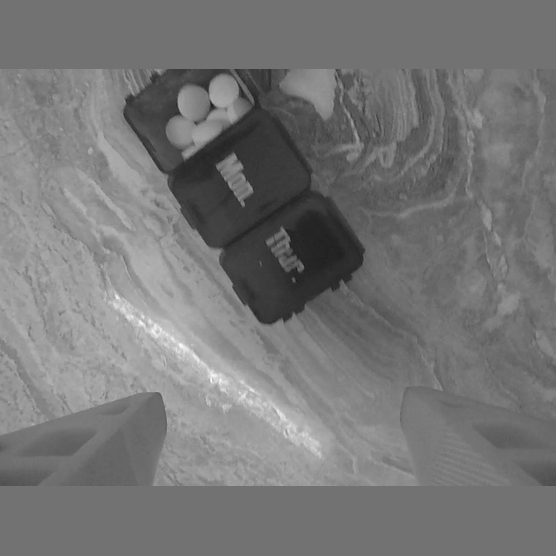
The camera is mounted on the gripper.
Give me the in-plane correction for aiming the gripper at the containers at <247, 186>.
Left: 1.0 centimetres, up: 5.3 centimetres
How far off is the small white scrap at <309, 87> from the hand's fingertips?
10.8 centimetres
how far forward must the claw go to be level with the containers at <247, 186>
3.5 centimetres
